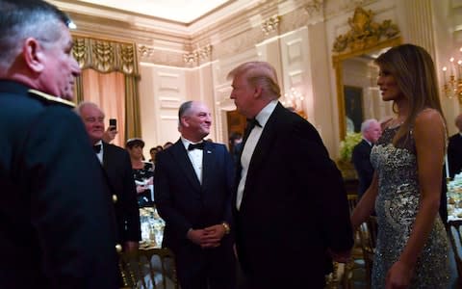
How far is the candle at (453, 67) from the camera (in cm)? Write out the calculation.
Edges: (452, 56), (453, 75)
True size ≈ 25.9 cm
Size in the image = √((453 − 452)² + (75 − 56)²) = 19 px
Focal length ≈ 410 px
Distance from the camera = focal length × true size / size in the image = 410 × 25.9 / 19 = 558.9 cm
